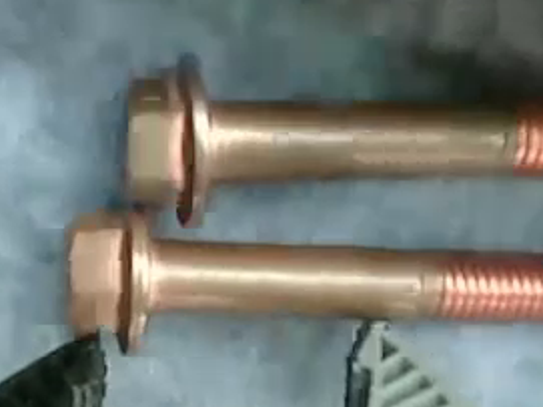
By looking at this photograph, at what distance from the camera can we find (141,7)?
0.362 ft

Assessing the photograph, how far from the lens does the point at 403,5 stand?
11.5 centimetres

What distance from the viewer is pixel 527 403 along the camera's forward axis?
0.455 ft

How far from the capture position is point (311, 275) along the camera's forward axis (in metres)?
0.118

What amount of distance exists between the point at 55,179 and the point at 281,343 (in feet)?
0.132

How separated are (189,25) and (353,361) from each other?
0.048 m

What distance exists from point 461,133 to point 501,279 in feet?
0.069

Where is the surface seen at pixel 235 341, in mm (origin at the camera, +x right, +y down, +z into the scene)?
(-5, 20, 129)

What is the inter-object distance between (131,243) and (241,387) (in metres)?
0.033

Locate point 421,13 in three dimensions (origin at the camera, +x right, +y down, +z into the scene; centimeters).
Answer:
(1.8, -2.3, 11.6)

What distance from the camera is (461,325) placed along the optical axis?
0.436 feet

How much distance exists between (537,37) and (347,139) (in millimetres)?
27

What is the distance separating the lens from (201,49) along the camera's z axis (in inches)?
4.46

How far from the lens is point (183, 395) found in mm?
131

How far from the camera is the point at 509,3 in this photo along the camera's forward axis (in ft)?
0.384

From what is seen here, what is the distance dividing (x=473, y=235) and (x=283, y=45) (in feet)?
0.123

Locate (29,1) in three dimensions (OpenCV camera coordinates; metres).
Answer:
(-0.029, -0.025, 0.108)

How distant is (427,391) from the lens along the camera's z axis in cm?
11.2
